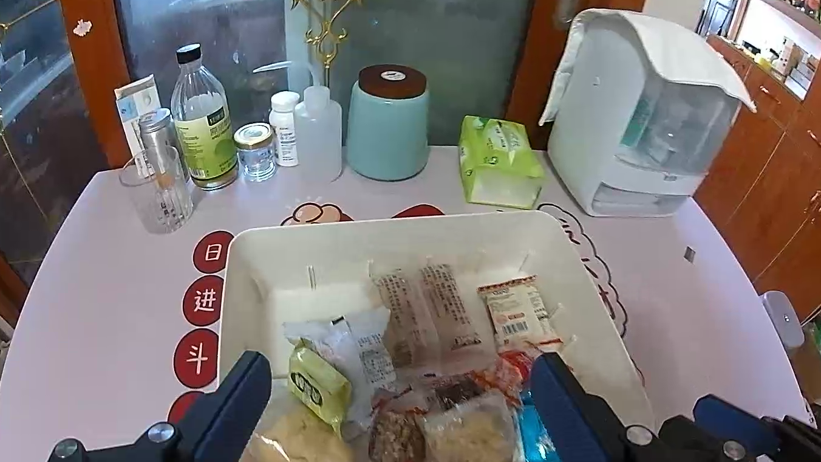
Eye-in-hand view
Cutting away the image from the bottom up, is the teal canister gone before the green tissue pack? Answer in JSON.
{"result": "no"}
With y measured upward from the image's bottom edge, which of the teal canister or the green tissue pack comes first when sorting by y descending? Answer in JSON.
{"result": "the teal canister"}
